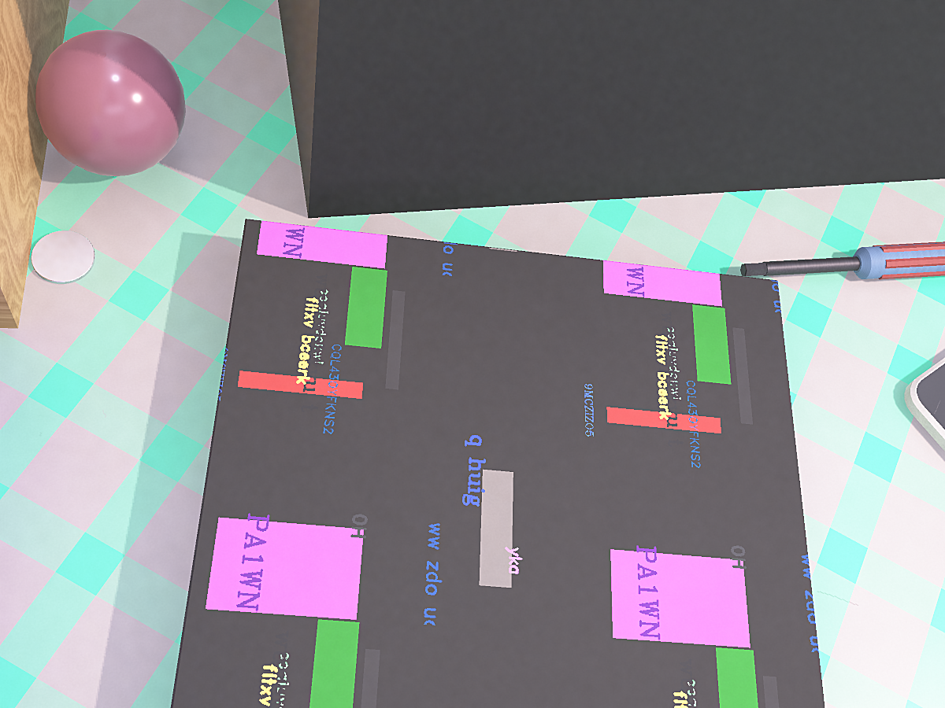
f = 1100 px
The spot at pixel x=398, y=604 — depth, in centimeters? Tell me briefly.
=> About 36.9cm.
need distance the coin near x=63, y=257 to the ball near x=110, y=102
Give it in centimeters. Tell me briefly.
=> Straight line: 6.5cm.
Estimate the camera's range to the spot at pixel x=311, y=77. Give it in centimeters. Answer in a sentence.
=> It's 39.9cm away.
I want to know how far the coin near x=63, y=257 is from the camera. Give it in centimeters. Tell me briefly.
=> 43.4cm or so.
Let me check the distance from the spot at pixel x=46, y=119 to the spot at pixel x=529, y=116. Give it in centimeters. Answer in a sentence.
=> The distance is about 18.4cm.
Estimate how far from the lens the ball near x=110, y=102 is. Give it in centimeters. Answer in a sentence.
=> Its depth is about 41.2cm.
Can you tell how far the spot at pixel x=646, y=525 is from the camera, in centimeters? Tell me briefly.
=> 39.7cm.
